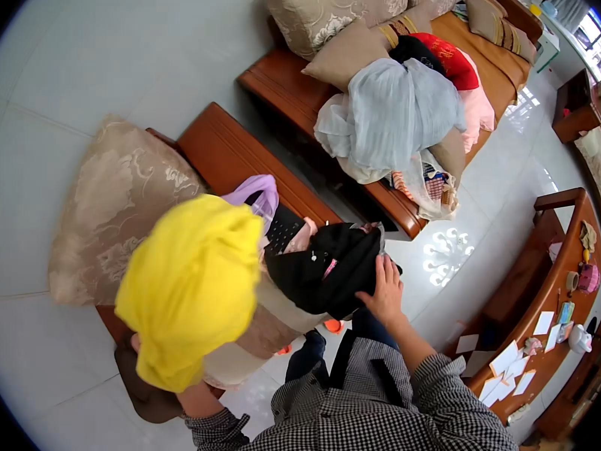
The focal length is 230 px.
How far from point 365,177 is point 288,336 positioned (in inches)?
24.62

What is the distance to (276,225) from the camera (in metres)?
0.593

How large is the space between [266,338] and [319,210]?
0.537m

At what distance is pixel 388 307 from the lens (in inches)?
17.12

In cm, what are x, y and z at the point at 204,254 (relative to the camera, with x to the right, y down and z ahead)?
(-12.5, 3.9, 28.3)

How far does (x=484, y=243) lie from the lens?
1.006 metres

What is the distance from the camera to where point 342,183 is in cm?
93.8

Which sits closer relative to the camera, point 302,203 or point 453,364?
point 453,364

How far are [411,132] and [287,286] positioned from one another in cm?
47.6

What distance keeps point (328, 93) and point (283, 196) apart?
39.0 centimetres

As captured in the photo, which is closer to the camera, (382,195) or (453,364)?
(453,364)

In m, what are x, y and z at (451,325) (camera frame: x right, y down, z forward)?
(0.870, 0.590, 1.045)

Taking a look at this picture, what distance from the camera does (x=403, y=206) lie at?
557mm

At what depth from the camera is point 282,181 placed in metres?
0.606

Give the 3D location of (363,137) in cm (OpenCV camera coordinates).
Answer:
(14.4, -19.9, 48.5)

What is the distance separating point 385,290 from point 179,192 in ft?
1.973

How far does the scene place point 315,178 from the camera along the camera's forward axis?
1.249m

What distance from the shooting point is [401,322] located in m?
0.405

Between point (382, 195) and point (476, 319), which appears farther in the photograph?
point (476, 319)

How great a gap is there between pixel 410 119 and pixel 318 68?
250 mm

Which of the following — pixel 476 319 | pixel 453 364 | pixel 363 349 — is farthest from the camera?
pixel 476 319

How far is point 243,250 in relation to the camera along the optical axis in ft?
1.192

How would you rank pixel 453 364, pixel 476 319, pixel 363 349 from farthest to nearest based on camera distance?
pixel 476 319, pixel 363 349, pixel 453 364
